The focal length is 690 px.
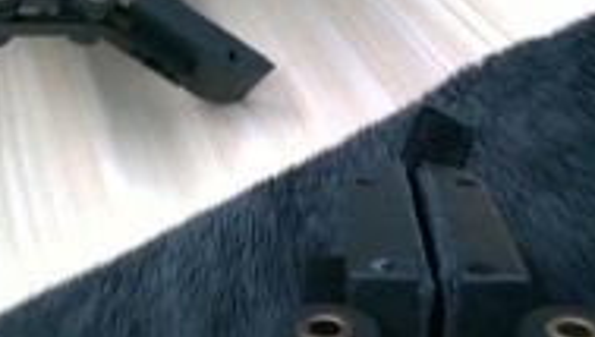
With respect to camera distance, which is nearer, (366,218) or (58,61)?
(366,218)

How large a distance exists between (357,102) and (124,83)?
0.077 metres

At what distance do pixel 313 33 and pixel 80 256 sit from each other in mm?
94

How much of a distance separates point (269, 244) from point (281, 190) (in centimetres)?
1.3

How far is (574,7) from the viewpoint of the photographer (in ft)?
0.632

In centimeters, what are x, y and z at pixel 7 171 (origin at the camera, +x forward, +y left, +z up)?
(20.9, 8.5, -0.1)

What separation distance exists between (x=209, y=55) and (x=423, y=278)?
11.7 cm

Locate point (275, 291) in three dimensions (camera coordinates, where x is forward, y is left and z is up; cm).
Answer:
(14.0, 0.4, -2.5)

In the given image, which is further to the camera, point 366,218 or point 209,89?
point 209,89

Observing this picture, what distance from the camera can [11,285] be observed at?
0.184m

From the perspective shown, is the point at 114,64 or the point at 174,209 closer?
the point at 174,209

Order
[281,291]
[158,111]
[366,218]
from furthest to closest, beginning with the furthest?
[158,111]
[281,291]
[366,218]

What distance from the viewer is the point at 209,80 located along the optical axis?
19.0cm

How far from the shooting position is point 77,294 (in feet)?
0.487

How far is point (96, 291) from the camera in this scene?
5.83 inches

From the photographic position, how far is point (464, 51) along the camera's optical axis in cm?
19.3

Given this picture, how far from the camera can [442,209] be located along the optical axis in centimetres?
9.1

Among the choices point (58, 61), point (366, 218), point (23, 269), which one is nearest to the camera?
point (366, 218)

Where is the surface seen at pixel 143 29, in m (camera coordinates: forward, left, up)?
(0.180, 0.040, 0.036)

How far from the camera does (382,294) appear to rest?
7.7cm

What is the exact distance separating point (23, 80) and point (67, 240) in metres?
0.072

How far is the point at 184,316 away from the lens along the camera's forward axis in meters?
0.145

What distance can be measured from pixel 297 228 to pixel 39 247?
8.2cm
